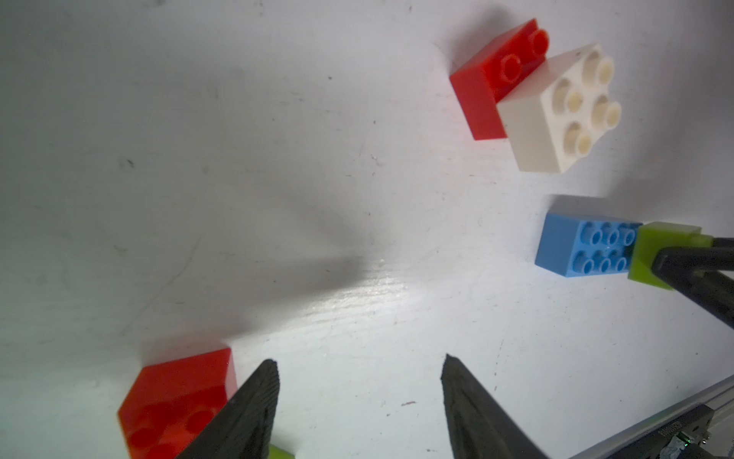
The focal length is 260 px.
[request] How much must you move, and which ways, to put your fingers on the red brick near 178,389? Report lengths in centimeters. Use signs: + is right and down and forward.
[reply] [-6.5, 0.0, -0.7]
